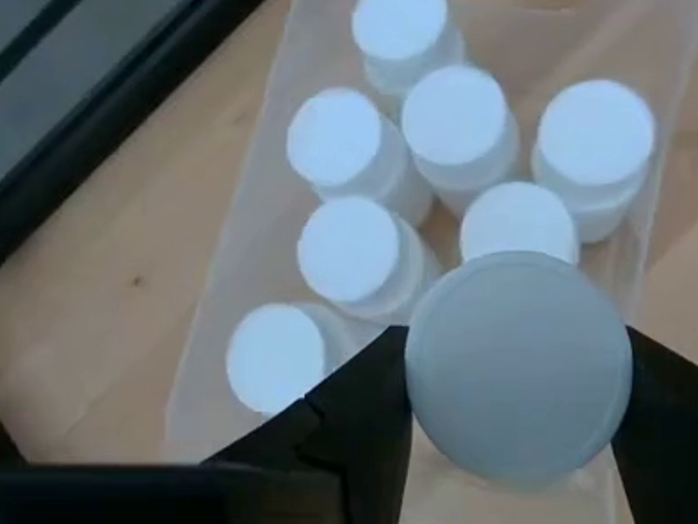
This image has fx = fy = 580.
Q: Depth reading at the spot at x=474, y=412? Answer in mm. Leave out the unit.
A: 87
Q: depth check: the basket @ x=668, y=34 beyond the pill bottle @ x=517, y=364?
A: yes
Q: Calculate the distance from the basket @ x=668, y=34 to the spot at x=348, y=519. Answer in mm. Leave out the unit.
A: 263
Q: What's the depth to the spot at x=392, y=270? Answer in mm. Leave out the unit.
A: 184
Q: What is the depth value of the spot at x=625, y=122? Answer in mm. Leave out the unit.
A: 172
Q: Check whether the distance from the camera to the spot at x=146, y=155 exceeds 100 mm.
A: yes
